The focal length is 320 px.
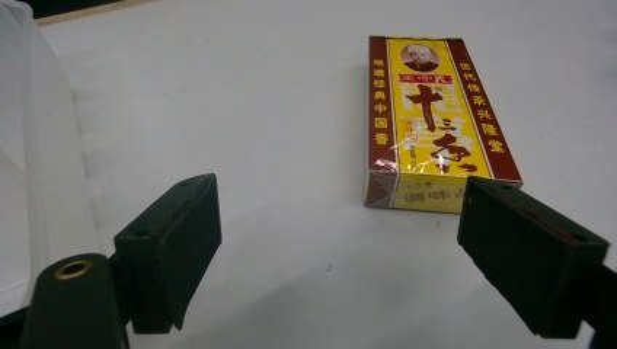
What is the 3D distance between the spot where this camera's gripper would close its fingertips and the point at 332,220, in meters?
0.027

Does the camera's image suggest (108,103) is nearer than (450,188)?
No

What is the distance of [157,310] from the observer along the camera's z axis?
65 millimetres

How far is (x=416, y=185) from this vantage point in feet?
0.418

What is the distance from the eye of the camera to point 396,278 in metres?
0.120

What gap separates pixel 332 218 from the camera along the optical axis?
0.138m

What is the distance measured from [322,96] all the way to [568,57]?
0.180 metres

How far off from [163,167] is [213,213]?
3.45 inches

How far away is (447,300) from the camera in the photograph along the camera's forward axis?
0.113m

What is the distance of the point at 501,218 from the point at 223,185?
0.383ft

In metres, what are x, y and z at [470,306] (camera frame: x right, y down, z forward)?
(0.058, 0.047, 0.112)

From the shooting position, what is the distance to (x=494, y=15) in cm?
27.2

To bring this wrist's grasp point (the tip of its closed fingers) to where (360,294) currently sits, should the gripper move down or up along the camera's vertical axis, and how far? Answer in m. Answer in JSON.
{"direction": "down", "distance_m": 0.037}

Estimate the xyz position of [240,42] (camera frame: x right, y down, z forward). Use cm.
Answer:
(-5.4, -10.6, 25.2)

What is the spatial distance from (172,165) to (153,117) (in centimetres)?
4.7

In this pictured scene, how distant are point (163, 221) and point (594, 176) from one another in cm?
18.6

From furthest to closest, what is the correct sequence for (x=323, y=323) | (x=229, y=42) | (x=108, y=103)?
1. (x=229, y=42)
2. (x=108, y=103)
3. (x=323, y=323)

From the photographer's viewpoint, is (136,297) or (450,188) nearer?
(136,297)

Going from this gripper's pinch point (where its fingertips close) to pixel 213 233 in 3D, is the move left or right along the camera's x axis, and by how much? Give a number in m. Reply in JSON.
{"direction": "left", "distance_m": 0.037}

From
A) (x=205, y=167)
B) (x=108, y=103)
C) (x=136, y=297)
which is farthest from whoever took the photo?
(x=108, y=103)

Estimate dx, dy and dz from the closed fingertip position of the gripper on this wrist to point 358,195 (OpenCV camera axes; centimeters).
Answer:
(1.4, 0.2, 3.3)

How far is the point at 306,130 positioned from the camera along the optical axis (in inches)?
7.02

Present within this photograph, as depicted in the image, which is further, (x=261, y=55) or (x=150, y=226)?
(x=261, y=55)

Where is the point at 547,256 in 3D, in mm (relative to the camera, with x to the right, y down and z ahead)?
(50, 17, 65)

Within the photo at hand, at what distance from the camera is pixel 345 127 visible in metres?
0.178

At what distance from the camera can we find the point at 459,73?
0.554ft
